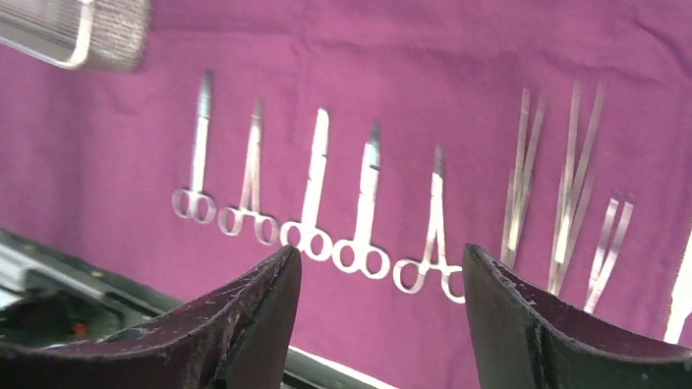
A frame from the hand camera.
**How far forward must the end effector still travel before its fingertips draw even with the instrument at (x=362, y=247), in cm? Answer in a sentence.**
Along the gripper's pointing direction, the instrument at (x=362, y=247) lies ahead of the fingertips by 12.6 centimeters.

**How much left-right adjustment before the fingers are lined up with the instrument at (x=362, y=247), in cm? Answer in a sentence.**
The off-center distance of the instrument at (x=362, y=247) from the gripper centerline is 2.2 centimeters left.

